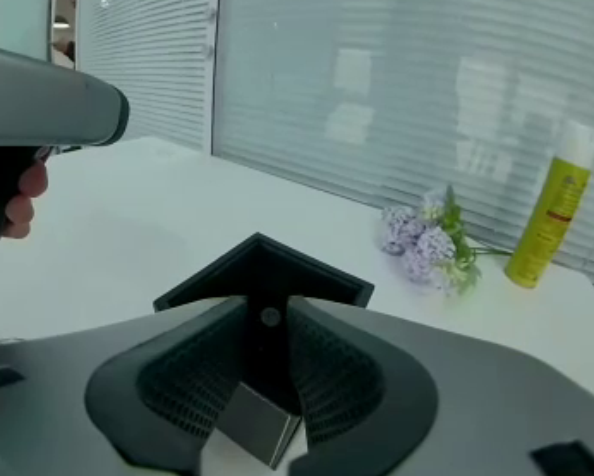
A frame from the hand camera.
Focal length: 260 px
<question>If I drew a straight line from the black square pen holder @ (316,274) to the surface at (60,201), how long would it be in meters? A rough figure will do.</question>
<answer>0.48</answer>
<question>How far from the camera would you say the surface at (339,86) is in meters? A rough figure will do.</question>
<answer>0.43</answer>
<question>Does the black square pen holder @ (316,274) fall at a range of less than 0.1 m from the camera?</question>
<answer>nope</answer>
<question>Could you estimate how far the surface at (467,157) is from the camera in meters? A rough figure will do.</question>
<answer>0.39</answer>
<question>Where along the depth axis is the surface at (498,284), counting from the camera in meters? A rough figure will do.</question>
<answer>0.34</answer>
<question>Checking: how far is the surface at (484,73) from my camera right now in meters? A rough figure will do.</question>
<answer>0.31</answer>
